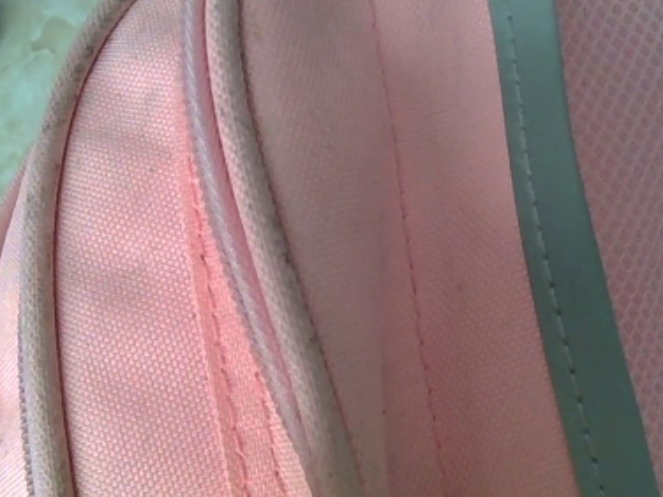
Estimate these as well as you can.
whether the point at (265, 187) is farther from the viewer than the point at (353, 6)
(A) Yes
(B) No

(B) No

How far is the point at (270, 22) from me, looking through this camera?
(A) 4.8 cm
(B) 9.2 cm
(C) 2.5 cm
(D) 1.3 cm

(B) 9.2 cm

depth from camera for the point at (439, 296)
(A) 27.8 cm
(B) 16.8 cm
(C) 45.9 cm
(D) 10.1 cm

(D) 10.1 cm

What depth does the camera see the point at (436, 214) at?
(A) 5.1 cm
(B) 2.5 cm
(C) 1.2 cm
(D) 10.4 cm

(D) 10.4 cm

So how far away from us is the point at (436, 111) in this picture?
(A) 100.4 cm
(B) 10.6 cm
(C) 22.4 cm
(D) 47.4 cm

(B) 10.6 cm

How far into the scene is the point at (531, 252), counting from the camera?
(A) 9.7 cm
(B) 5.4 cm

(A) 9.7 cm

